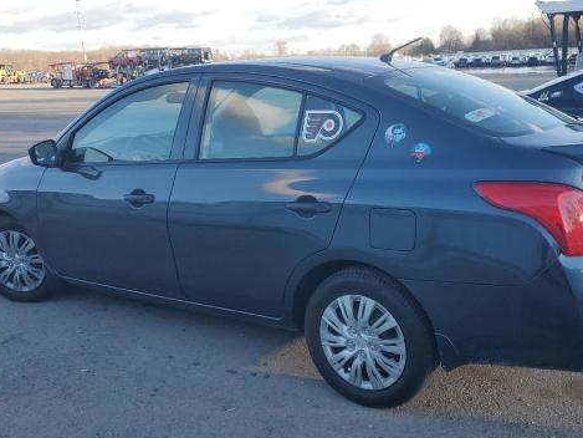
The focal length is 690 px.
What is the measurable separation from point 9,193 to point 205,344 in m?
1.81

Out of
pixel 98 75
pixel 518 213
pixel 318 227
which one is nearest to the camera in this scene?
pixel 518 213

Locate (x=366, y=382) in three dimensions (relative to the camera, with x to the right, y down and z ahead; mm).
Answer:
(368, 806, 3357)

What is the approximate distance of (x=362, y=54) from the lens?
190 inches

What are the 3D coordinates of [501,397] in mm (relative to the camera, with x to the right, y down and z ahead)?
(1052, 894, 3380)

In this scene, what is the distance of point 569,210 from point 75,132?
3162 millimetres

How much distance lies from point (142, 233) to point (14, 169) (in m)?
1.42

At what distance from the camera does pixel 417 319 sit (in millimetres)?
3101

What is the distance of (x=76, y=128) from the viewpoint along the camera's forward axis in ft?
14.9

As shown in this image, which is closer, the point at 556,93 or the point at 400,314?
the point at 400,314

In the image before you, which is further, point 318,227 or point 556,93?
point 556,93

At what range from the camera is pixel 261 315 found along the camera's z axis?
3.76 metres

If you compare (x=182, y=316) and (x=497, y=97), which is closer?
(x=497, y=97)

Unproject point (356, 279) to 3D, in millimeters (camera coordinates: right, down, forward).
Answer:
(306, 285, 3232)

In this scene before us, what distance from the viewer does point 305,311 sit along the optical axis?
3569mm

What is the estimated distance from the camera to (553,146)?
2.95m

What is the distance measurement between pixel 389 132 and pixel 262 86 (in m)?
0.87

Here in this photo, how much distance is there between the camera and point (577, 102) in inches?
301

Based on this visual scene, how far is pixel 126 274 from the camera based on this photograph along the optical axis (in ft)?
14.0

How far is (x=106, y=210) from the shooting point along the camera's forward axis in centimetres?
422

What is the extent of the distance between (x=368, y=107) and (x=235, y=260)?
1.10m

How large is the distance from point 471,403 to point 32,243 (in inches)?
126

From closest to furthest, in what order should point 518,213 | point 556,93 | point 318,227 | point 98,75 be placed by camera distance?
point 518,213 → point 318,227 → point 556,93 → point 98,75
